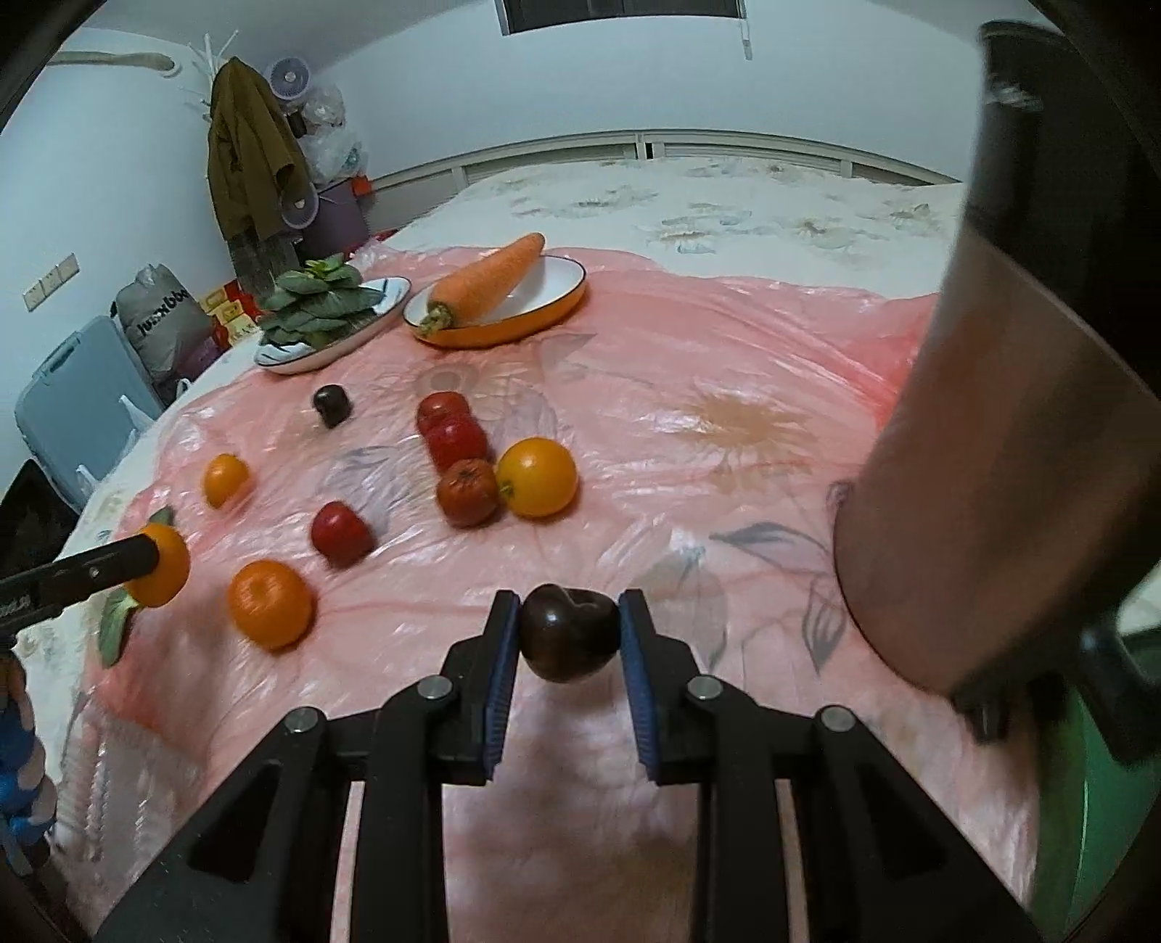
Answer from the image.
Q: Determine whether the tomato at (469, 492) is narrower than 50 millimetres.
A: Yes.
